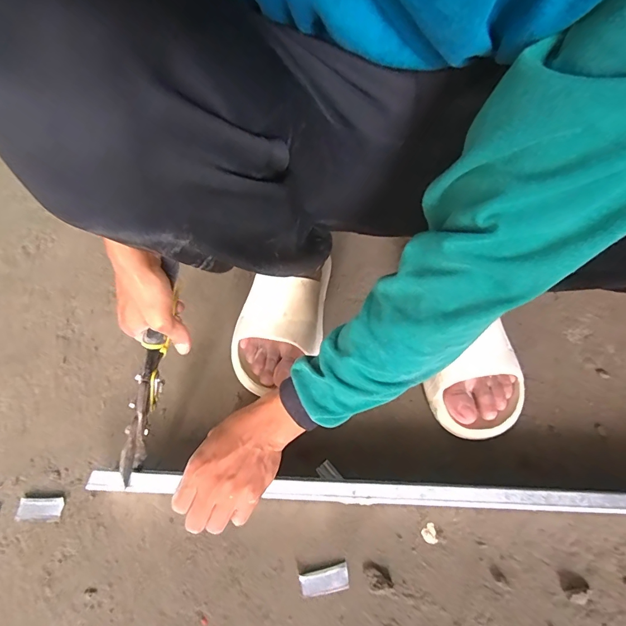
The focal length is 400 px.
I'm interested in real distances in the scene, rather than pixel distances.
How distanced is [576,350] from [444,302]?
0.38 metres

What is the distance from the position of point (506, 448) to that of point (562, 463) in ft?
0.20

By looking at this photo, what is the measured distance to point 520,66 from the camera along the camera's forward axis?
7.82 inches

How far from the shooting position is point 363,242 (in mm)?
646

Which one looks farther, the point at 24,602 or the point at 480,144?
the point at 24,602

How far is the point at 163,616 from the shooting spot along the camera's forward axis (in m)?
0.38

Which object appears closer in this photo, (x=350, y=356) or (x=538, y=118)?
(x=538, y=118)

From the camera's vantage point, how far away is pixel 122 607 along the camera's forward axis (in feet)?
1.24

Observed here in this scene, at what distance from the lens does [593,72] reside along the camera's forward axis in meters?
0.18

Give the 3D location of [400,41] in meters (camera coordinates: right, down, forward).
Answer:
(0.056, -0.175, 0.257)

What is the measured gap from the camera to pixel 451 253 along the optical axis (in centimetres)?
25.5

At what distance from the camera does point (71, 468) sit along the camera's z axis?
0.45 metres

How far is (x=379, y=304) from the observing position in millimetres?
321

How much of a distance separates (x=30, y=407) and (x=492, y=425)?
1.814 feet

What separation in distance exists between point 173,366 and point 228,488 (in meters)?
0.20

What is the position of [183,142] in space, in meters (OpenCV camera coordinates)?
(-0.058, -0.076, 0.178)

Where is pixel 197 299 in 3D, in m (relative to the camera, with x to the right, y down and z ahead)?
(-0.169, -0.020, 0.582)

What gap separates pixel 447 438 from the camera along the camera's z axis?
0.47 metres

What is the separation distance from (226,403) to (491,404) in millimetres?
315

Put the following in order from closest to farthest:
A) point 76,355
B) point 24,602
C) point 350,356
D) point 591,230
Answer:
point 591,230, point 350,356, point 24,602, point 76,355

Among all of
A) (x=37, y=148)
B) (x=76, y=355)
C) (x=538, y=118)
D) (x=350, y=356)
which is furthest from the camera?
(x=76, y=355)

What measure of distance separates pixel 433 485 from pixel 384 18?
38.7 centimetres
